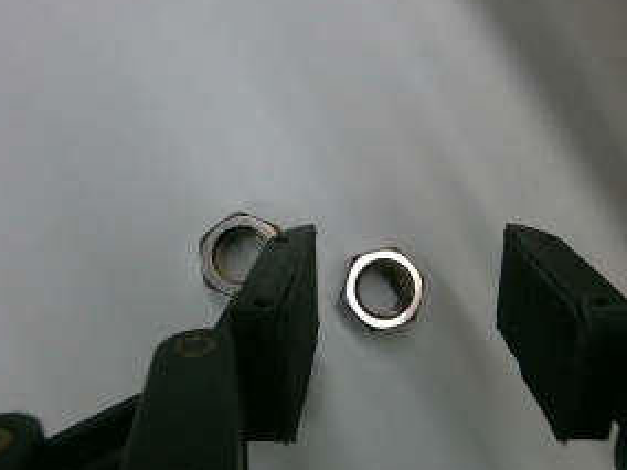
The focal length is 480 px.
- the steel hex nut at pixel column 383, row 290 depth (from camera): 0.13 m
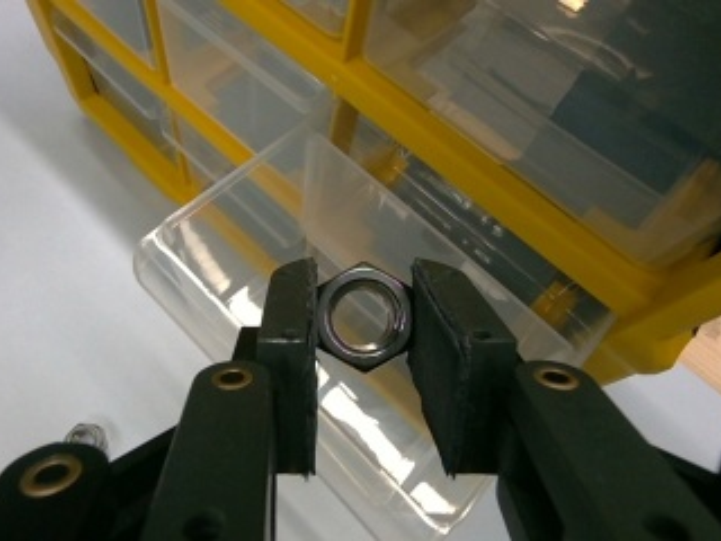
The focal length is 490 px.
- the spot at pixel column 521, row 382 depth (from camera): 0.07 m
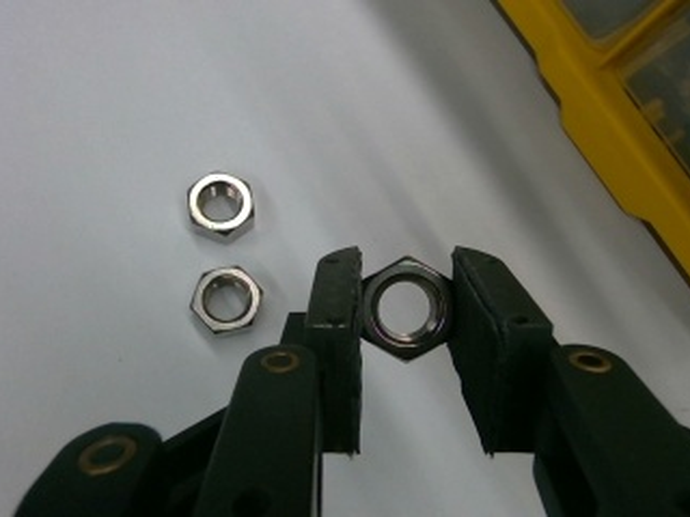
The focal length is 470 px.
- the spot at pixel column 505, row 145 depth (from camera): 0.20 m
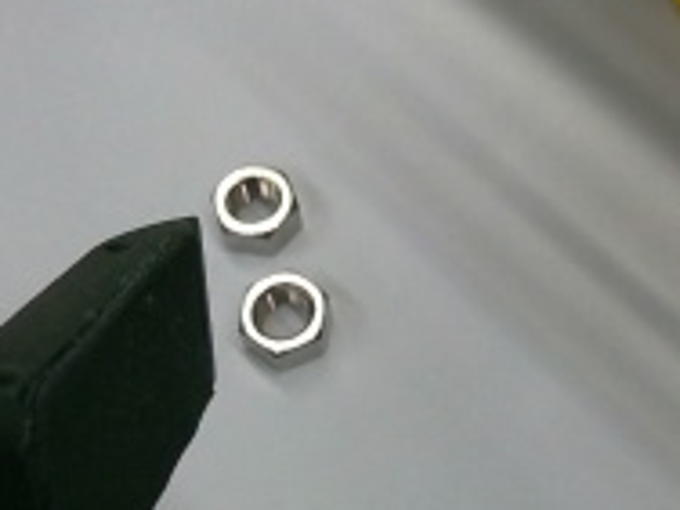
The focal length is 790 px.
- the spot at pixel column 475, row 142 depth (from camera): 0.23 m
